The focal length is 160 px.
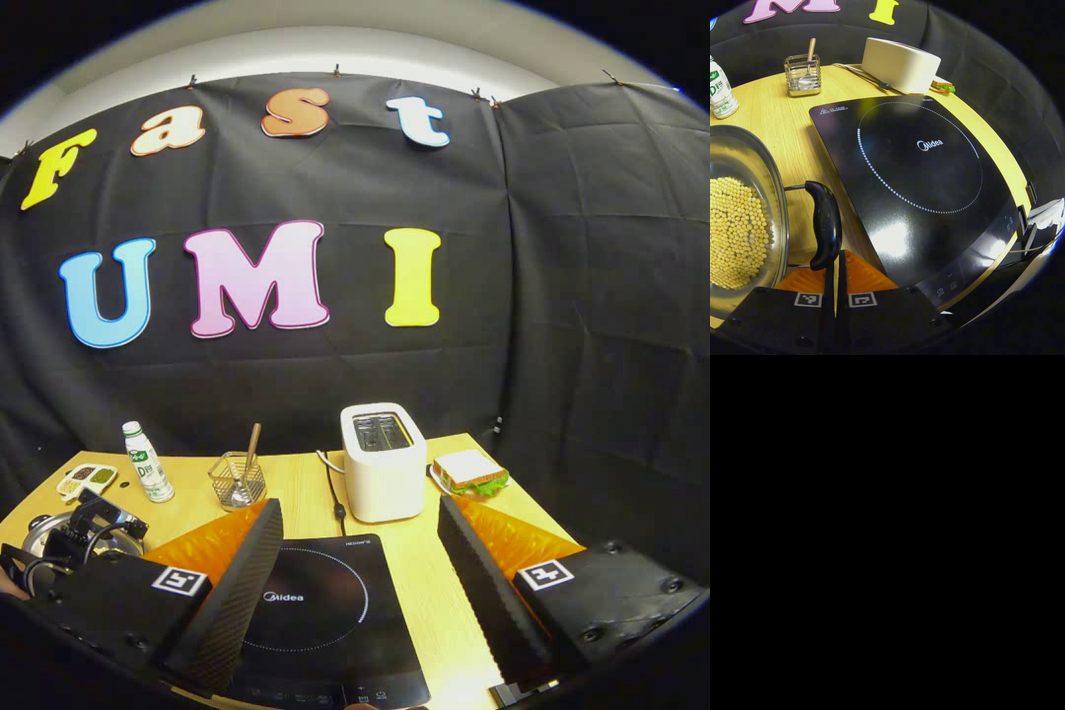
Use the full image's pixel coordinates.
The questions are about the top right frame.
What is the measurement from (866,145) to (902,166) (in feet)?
0.163

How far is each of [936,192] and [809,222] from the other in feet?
0.488

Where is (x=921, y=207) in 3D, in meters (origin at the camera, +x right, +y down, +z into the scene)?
(0.037, 0.035, 0.161)

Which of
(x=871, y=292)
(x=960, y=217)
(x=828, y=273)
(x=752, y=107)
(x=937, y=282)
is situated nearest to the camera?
(x=871, y=292)

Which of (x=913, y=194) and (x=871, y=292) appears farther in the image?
(x=913, y=194)

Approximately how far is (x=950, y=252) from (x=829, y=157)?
18.1 centimetres

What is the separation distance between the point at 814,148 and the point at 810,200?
92 mm

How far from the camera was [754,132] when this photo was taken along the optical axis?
0.194 m

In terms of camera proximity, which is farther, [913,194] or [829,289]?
[913,194]

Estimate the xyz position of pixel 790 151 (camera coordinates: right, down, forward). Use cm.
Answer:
(-13.9, -4.5, 19.5)

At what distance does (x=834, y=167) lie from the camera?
0.158 m

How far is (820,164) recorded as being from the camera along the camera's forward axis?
19.9cm

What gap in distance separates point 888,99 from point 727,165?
0.274 meters

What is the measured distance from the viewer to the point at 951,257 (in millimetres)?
146

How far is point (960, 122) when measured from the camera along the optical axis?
27.6 centimetres

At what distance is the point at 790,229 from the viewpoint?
14.4 cm

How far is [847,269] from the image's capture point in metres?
0.093

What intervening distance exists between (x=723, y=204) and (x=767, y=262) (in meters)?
0.106

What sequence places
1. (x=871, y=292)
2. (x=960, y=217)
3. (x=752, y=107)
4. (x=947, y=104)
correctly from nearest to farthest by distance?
1. (x=871, y=292)
2. (x=960, y=217)
3. (x=752, y=107)
4. (x=947, y=104)

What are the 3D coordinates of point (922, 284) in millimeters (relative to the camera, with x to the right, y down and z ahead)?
(47, 118, 124)

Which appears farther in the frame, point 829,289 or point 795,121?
point 795,121

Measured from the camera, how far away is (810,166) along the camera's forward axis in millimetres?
193

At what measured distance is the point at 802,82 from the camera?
24.2 cm
